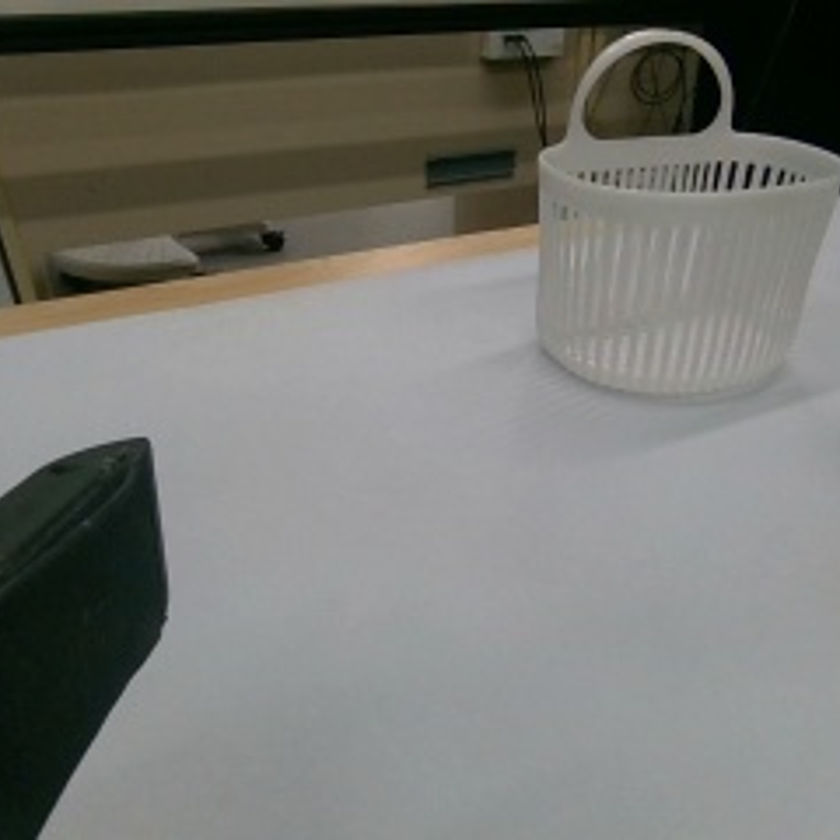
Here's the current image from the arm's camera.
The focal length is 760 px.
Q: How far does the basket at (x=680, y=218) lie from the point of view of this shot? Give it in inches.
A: The camera is 11.4 in from the basket at (x=680, y=218).
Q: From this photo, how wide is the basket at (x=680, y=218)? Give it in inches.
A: Something like 4.9 in.
